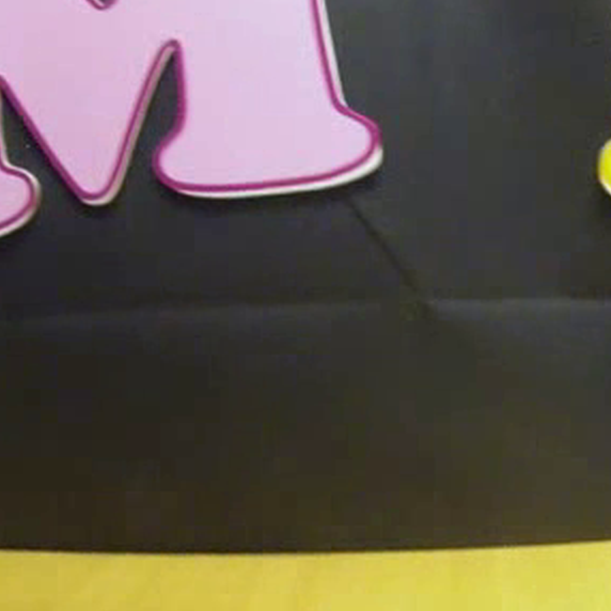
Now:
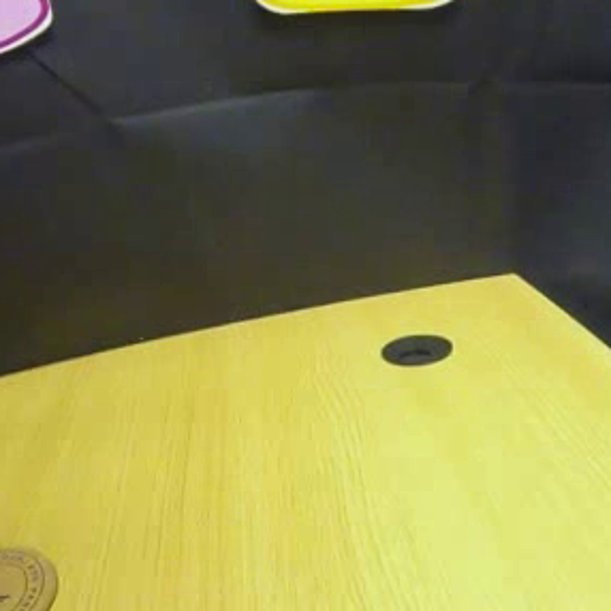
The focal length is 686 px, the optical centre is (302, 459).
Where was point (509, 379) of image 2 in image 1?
out of view
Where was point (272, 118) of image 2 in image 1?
[604, 326]
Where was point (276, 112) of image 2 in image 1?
[610, 319]
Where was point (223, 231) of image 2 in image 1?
[525, 445]
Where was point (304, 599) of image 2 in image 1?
out of view
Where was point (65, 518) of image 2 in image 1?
out of view
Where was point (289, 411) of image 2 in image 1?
out of view
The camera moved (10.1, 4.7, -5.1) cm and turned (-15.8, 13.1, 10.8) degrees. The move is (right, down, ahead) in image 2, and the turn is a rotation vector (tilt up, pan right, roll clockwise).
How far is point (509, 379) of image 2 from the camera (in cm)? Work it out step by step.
Match in image 1: out of view, so can't triangulate
Depth by eye ~ 44.9 cm
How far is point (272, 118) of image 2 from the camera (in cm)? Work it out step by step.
Match in image 1: (604, 326)
Lens distortion: too large to triangulate
Depth by eye ~ 47.9 cm
